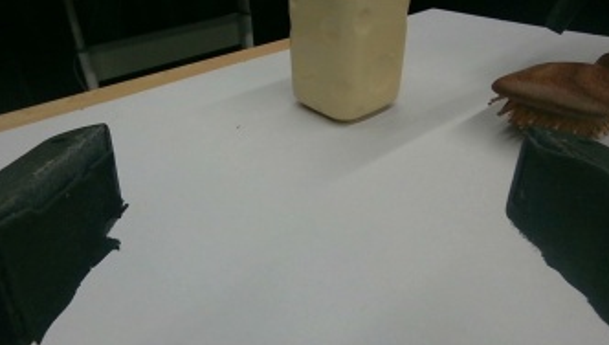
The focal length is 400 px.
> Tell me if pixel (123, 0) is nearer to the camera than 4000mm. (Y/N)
Y
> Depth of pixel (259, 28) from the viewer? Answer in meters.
Estimated at 1.961m.
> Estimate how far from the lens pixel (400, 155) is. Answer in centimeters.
About 31.0cm from the camera.
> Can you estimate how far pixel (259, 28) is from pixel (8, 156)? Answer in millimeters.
They're about 1796mm apart.
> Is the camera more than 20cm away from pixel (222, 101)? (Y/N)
Y
